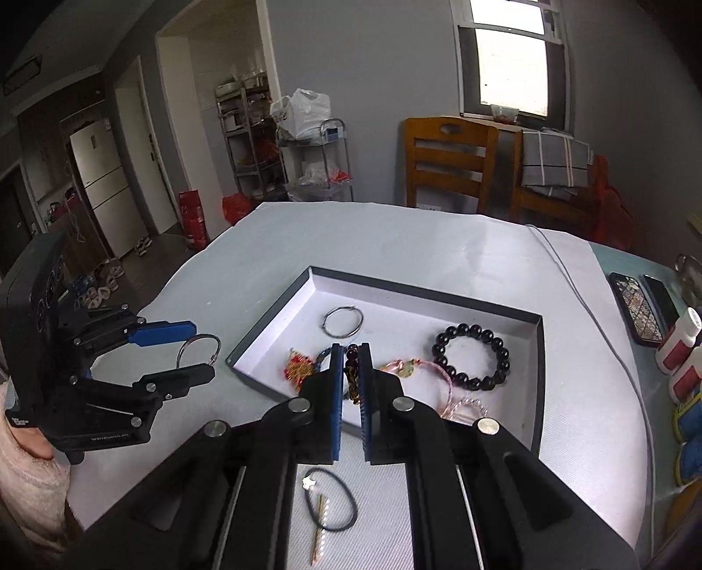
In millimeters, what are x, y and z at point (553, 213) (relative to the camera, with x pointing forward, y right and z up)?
(811, 818, 295)

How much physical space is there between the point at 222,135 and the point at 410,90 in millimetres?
1905

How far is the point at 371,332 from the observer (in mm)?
302

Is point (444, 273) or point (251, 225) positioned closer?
point (444, 273)

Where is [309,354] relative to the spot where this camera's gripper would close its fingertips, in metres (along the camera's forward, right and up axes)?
(0.160, -0.043, -0.037)

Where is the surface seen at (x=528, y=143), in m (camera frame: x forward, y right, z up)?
(0.740, 0.685, 0.548)

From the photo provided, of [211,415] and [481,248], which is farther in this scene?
[481,248]

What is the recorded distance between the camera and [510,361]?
24.4 centimetres

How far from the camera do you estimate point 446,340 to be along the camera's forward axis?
0.268m

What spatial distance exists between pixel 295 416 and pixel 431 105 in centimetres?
127.1

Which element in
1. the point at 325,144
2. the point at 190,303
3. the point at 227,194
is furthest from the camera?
the point at 227,194

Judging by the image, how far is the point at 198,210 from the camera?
6.407 feet

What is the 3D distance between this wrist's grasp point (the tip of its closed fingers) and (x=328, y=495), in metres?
0.142

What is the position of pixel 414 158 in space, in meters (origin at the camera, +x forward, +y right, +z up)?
(1.072, 0.295, 0.575)

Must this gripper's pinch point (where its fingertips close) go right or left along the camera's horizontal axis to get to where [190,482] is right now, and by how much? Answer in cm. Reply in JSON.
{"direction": "left", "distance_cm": 4.0}

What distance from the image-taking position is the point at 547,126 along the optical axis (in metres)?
0.764

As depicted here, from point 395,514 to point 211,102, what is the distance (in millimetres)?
2769

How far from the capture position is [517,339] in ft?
0.861

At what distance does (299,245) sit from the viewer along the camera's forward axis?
0.476 meters

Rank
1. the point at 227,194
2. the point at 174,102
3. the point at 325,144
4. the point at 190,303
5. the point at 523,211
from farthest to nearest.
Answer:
the point at 227,194 > the point at 174,102 > the point at 325,144 > the point at 523,211 > the point at 190,303

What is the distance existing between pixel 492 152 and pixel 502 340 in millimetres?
934

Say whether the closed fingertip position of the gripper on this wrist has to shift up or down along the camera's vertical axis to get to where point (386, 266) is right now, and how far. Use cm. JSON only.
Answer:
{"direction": "up", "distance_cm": 6.8}

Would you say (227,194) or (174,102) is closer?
(174,102)

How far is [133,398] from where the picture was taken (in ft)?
0.369

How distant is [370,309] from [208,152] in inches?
95.05

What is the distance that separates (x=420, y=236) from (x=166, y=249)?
9.076ft

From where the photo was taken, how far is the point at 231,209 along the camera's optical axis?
2242mm
